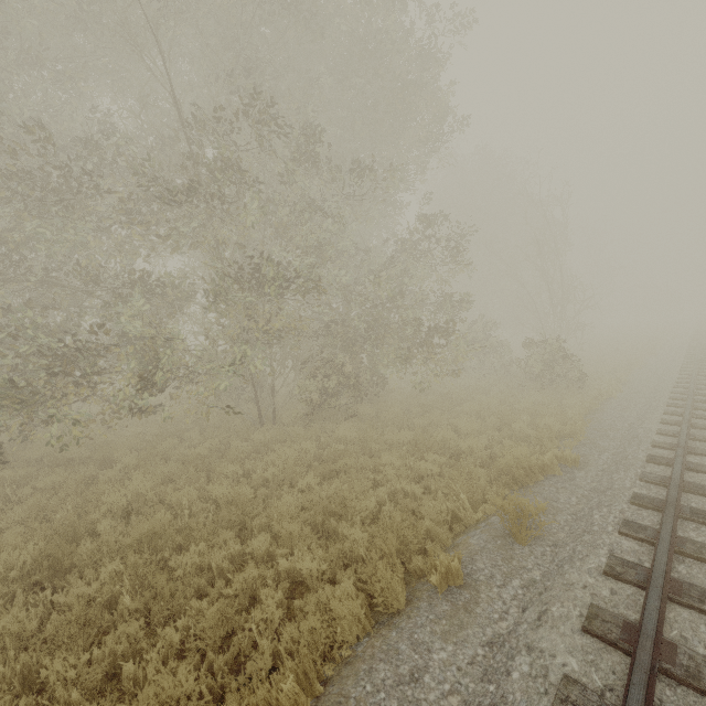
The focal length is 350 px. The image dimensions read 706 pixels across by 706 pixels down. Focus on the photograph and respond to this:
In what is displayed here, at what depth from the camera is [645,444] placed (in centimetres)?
778

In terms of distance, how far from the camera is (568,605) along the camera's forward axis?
374 cm

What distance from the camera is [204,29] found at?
10.1 meters

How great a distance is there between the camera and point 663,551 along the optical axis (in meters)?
4.13

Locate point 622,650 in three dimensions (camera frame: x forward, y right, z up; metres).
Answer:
(3.20, 2.44, -2.69)

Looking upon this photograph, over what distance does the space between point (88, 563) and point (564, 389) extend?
15.1 metres

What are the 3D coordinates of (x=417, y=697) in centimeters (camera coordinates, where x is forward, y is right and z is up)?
(304, 56, -297)

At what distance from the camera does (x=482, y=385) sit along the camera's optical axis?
14414 mm

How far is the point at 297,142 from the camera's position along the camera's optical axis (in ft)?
29.6

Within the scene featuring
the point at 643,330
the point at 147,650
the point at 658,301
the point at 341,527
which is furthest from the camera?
the point at 658,301

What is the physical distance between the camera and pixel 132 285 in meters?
9.66

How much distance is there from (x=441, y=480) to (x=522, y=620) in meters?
3.68

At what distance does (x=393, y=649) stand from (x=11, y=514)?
7.66 meters

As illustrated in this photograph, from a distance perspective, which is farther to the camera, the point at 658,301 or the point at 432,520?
the point at 658,301

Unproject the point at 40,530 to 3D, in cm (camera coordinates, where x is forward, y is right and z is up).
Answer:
(576, -510, -289)

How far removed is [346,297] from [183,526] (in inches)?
312

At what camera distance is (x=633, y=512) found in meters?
5.30

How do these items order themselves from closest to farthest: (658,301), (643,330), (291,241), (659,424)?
1. (659,424)
2. (291,241)
3. (643,330)
4. (658,301)

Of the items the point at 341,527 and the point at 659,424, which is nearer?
the point at 341,527

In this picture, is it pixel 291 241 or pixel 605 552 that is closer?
pixel 605 552

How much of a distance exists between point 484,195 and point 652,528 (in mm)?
28800

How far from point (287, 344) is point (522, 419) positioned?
7.71m

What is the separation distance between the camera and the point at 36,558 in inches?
201
